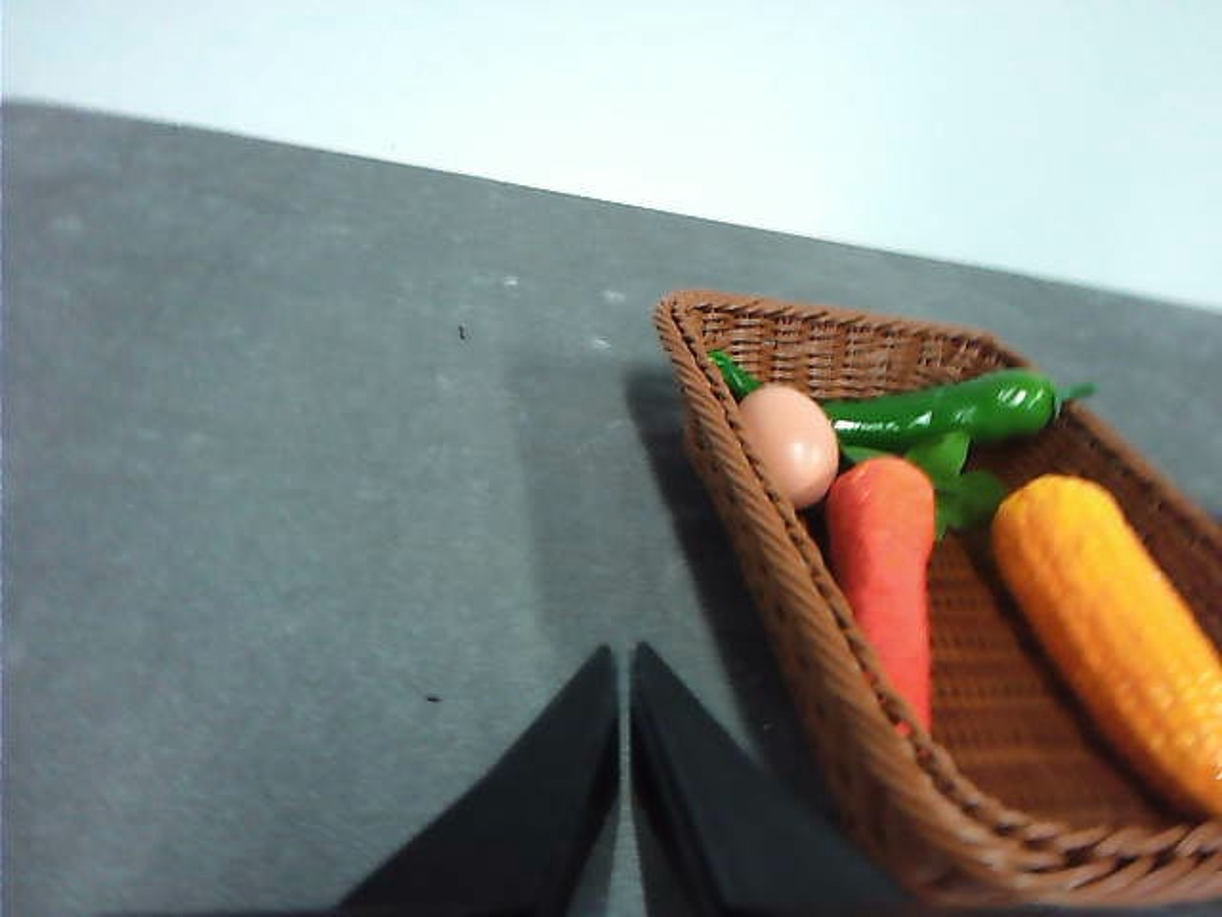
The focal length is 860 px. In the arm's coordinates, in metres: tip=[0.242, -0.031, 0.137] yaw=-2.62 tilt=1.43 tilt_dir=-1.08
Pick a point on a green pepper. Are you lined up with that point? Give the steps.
Green pepper: pixel (946, 409)
Where the gripper would land if lowered vertically: below the image
Gap right in the image ≈ 0.163 m
Gap up in the image ≈ 0.272 m
Image right, in the arm's axes = (cos(yaw), sin(yaw)) = (cos(-2.62), sin(-2.62)) = (-0.867, -0.498)
Image up, in the arm's axes = (-sin(yaw), cos(yaw)) = (0.498, -0.867)
Move = gap right * image right + gap up * image up = 0.163 * (-0.867, -0.498) + 0.272 * (0.498, -0.867) = (-0.006, -0.317) m
Goal = tip + move = (0.242, -0.031) + (-0.006, -0.317) = (0.236, -0.348) m
Length of the move = sqrt((-0.006)^2 + (-0.317)^2) = 0.317 m
Lined up (within 0.02 m)? 0.317 >= 0.02, so no
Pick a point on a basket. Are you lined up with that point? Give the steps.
Basket: pixel (802, 690)
Where the gripper would land if lowered vertically: below the image
Gap right in the image ≈ 0.074 m
Gap up in the image ≈ 0.104 m
Image right, in the arm's axes = (cos(yaw), sin(yaw)) = (cos(-2.62), sin(-2.62)) = (-0.867, -0.498)
Image up, in the arm's axes = (-sin(yaw), cos(yaw)) = (0.498, -0.867)
Move = gap right * image right + gap up * image up = 0.074 * (-0.867, -0.498) + 0.104 * (0.498, -0.867) = (-0.012, -0.127) m
Goal = tip + move = (0.242, -0.031) + (-0.012, -0.127) = (0.230, -0.158) m
Length of the move = sqrt((-0.012)^2 + (-0.127)^2) = 0.128 m
Lined up (within 0.02 m)? 0.128 >= 0.02, so no
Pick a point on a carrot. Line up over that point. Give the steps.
Carrot: pixel (883, 575)
Where the gripper would land if lowered vertically: below the image
Gap right in the image ≈ 0.106 m
Gap up in the image ≈ 0.150 m
Image right, in the arm's axes = (cos(yaw), sin(yaw)) = (cos(-2.62), sin(-2.62)) = (-0.867, -0.498)
Image up, in the arm's axes = (-sin(yaw), cos(yaw)) = (0.498, -0.867)
Move = gap right * image right + gap up * image up = 0.106 * (-0.867, -0.498) + 0.150 * (0.498, -0.867) = (-0.017, -0.183) m
Goal = tip + move = (0.242, -0.031) + (-0.017, -0.183) = (0.225, -0.214) m
Length of the move = sqrt((-0.017)^2 + (-0.183)^2) = 0.184 m
Lined up already (within 0.02 m)? 0.184 >= 0.02, so no
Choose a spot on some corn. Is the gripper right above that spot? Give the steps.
Corn: pixel (1117, 633)
Where the gripper would land if lowered vertically: below the image
Gap right in the image ≈ 0.182 m
Gap up in the image ≈ 0.134 m
Image right, in the arm's axes = (cos(yaw), sin(yaw)) = (cos(-2.62), sin(-2.62)) = (-0.867, -0.498)
Image up, in the arm's axes = (-sin(yaw), cos(yaw)) = (0.498, -0.867)
Move = gap right * image right + gap up * image up = 0.182 * (-0.867, -0.498) + 0.134 * (0.498, -0.867) = (-0.091, -0.207) m
Goal = tip + move = (0.242, -0.031) + (-0.091, -0.207) = (0.151, -0.238) m
Length of the move = sqrt((-0.091)^2 + (-0.207)^2) = 0.226 m
Lined up (within 0.02 m)? 0.226 >= 0.02, so no
